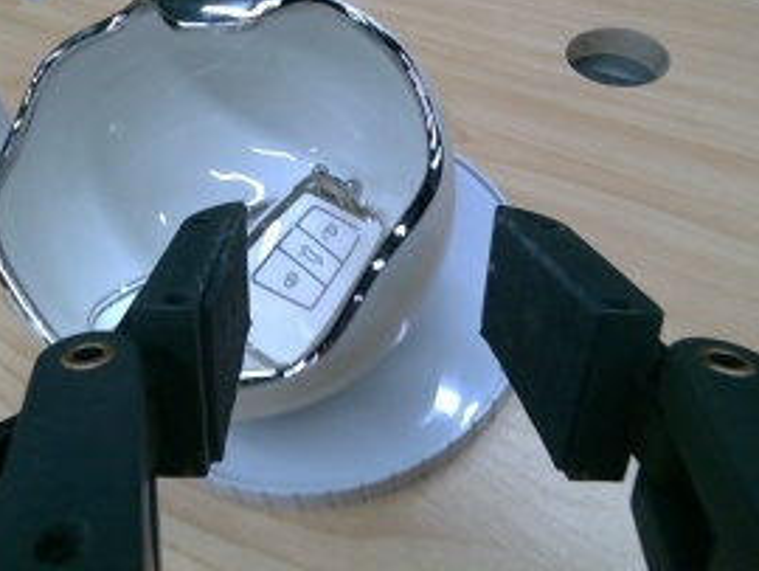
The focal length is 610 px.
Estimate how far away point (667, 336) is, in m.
0.217
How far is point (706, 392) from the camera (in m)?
0.064
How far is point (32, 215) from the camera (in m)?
0.187
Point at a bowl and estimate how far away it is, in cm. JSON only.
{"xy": [240, 94], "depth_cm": 22.4}
